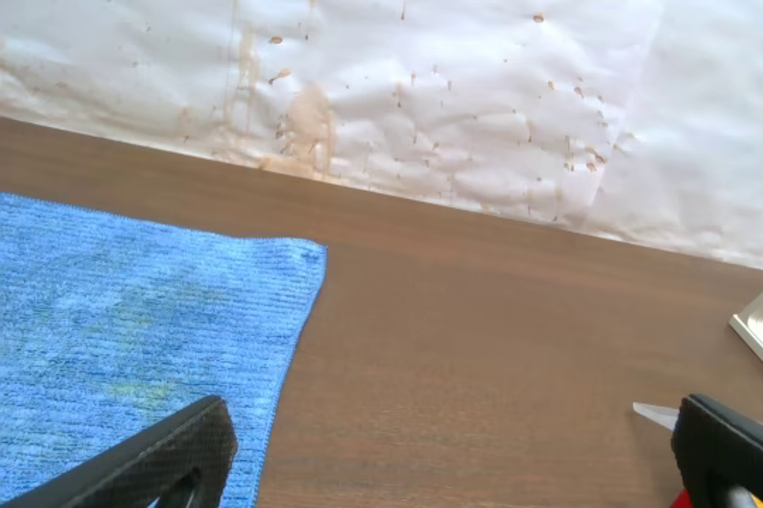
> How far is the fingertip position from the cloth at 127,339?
0.30 meters
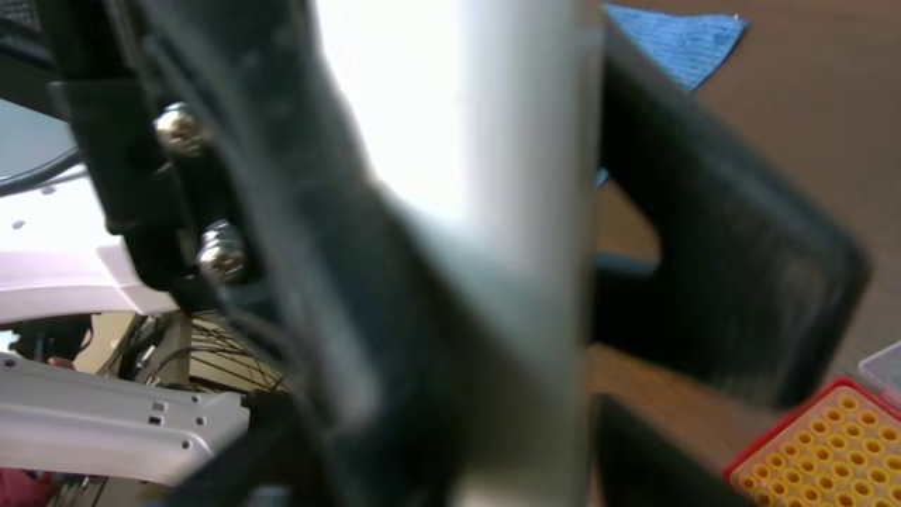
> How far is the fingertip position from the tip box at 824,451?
0.24 meters
